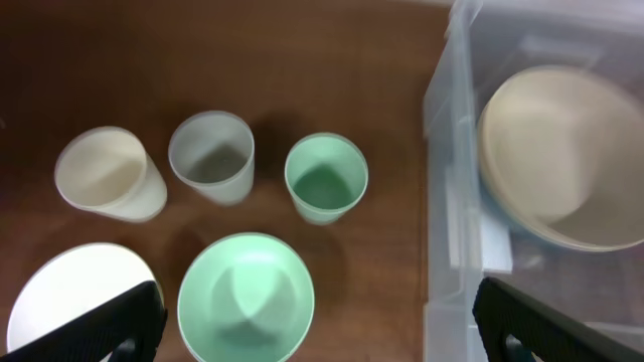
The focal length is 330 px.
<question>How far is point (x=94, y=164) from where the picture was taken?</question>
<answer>I'd say 31.6 centimeters.</answer>
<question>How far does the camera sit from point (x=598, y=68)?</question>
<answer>It's about 37.5 centimeters away.</answer>
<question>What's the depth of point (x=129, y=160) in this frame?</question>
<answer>It's 33.0 centimeters away.</answer>
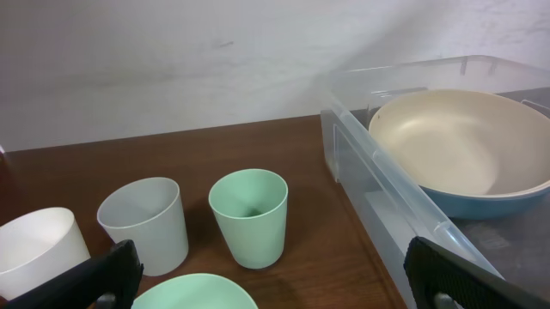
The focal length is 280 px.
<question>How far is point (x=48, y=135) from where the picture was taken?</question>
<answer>I'd say 60.4 centimeters.</answer>
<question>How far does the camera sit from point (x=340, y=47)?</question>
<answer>It's about 57.4 centimeters away.</answer>
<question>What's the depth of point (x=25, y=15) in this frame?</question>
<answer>It's 49.7 centimeters away.</answer>
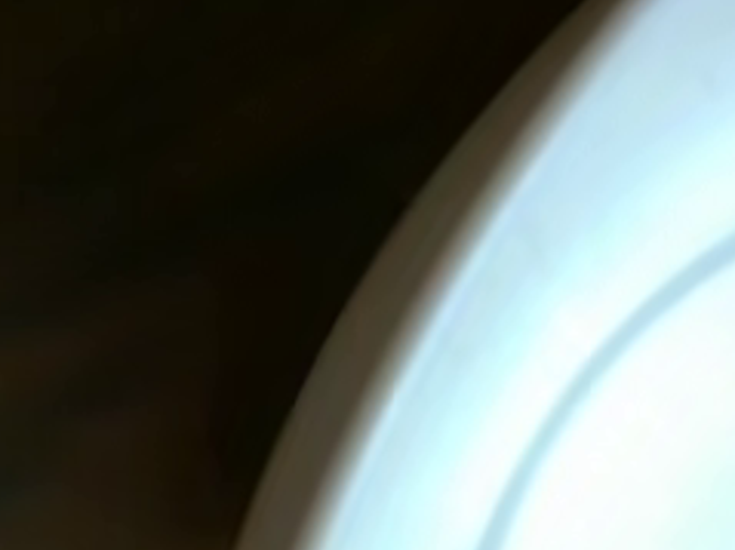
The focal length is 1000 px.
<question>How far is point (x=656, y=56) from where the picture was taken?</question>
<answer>I'd say 11.3 centimeters.</answer>
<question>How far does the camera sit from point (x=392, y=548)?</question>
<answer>It's about 10.8 centimeters away.</answer>
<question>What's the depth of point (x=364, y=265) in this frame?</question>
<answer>It's 11.1 centimeters away.</answer>
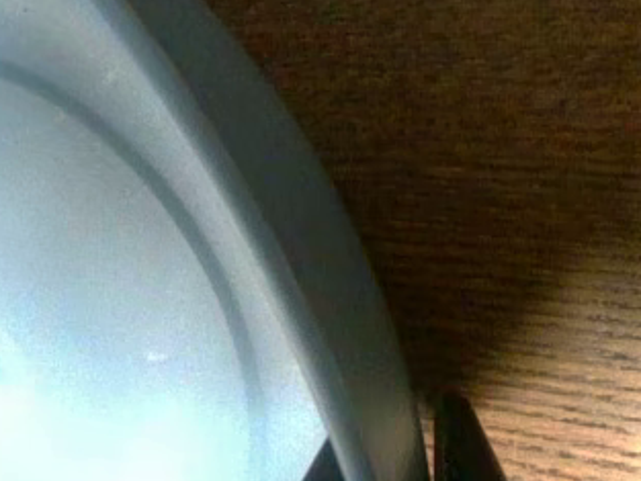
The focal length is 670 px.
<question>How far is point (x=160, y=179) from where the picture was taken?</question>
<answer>I'd say 10.5 centimeters.</answer>
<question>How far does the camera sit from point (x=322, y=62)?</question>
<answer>It's about 9.3 centimeters away.</answer>
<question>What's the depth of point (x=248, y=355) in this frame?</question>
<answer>It's 11.0 centimeters away.</answer>
